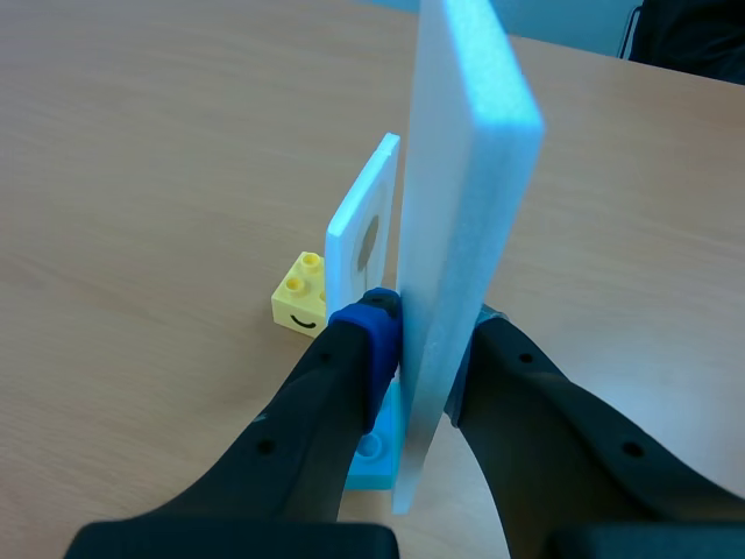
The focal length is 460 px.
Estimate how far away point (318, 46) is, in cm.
38.1
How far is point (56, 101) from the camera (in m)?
0.294
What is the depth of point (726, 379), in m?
0.212
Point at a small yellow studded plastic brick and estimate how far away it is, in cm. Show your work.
Position in the image: (298, 299)
Opposite edges: (298, 257), (298, 331)
Size in pixels = 331 - 257 = 74 px
True size ≈ 3.3 cm
Distance from the camera = focal length · true size / size in pixels = 460 · 3.3 / 74 = 20.5 cm
